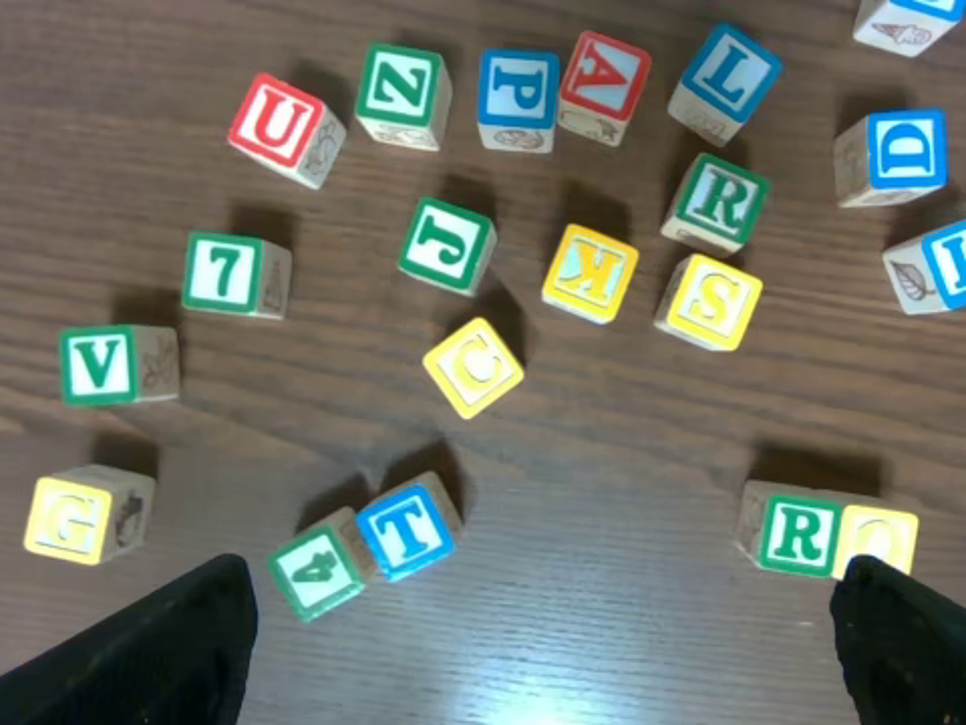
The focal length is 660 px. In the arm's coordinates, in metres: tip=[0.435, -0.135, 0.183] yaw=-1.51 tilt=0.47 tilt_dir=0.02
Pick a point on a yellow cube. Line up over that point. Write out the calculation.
Yellow cube: at (475, 369)
Spot straight below the gripper: (526, 448)
Error right in the image ≈ -0.020 m
Error up in the image ≈ 0.034 m
Image right, in the arm's axes = (cos(yaw), sin(yaw)) = (cos(-1.51), sin(-1.51)) = (0.061, -0.998)
Image up, in the arm's axes = (-sin(yaw), cos(yaw)) = (0.998, 0.061)
Move = error right × image right + error up × image up = -0.020 × (0.061, -0.998) + 0.034 × (0.998, 0.061) = (0.033, 0.022) m
Goal = tip + move = (0.435, -0.135) + (0.033, 0.022) = (0.468, -0.113) m
Length of the move = √(0.033² + 0.022²) = 0.040 m
Lined up before the move (within 0.02 m)? 0.040 ≥ 0.02, so no
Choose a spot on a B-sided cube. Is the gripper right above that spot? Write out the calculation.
B-sided cube: at (286, 129)
Spot straight below the gripper: (526, 448)
Error right in the image ≈ -0.096 m
Error up in the image ≈ 0.126 m
Image right, in the arm's axes = (cos(yaw), sin(yaw)) = (cos(-1.51), sin(-1.51)) = (0.061, -0.998)
Image up, in the arm's axes = (-sin(yaw), cos(yaw)) = (0.998, 0.061)
Move = error right × image right + error up × image up = -0.096 × (0.061, -0.998) + 0.126 × (0.998, 0.061) = (0.120, 0.103) m
Goal = tip + move = (0.435, -0.135) + (0.120, 0.103) = (0.555, -0.032) m
Length of the move = √(0.120² + 0.103²) = 0.158 m
Lined up (within 0.02 m)? 0.158 ≥ 0.02, so no
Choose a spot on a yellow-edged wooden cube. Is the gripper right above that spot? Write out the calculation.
Yellow-edged wooden cube: at (711, 295)
Spot straight below the gripper: (526, 448)
Error right in the image ≈ 0.070 m
Error up in the image ≈ 0.064 m
Image right, in the arm's axes = (cos(yaw), sin(yaw)) = (cos(-1.51), sin(-1.51)) = (0.061, -0.998)
Image up, in the arm's axes = (-sin(yaw), cos(yaw)) = (0.998, 0.061)
Move = error right × image right + error up × image up = 0.070 × (0.061, -0.998) + 0.064 × (0.998, 0.061) = (0.068, -0.066) m
Goal = tip + move = (0.435, -0.135) + (0.068, -0.066) = (0.503, -0.201) m
Length of the move = √(0.068² + (-0.066)²) = 0.095 m
Lined up (within 0.02 m)? 0.095 ≥ 0.02, so no
